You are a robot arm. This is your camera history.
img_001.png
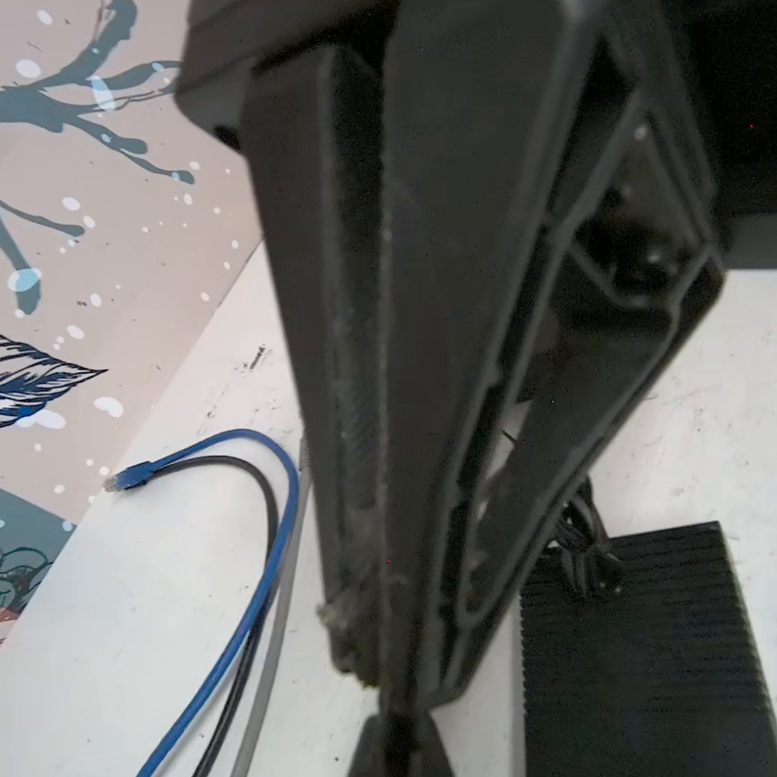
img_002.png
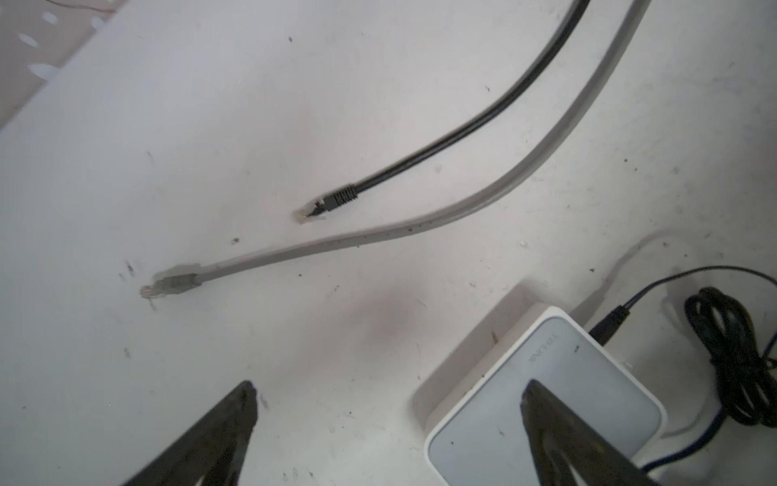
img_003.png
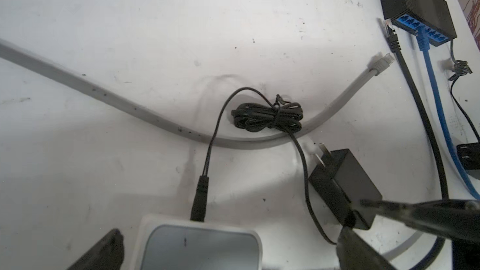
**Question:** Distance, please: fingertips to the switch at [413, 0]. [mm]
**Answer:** 400

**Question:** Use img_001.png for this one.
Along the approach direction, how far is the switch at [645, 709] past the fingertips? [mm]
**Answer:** 38

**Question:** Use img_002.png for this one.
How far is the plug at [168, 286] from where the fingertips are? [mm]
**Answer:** 193

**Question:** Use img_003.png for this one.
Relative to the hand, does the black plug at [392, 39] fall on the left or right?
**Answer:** right

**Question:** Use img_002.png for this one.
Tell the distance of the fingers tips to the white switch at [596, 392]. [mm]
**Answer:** 119

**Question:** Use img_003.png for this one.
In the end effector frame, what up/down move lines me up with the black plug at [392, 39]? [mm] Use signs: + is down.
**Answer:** -38

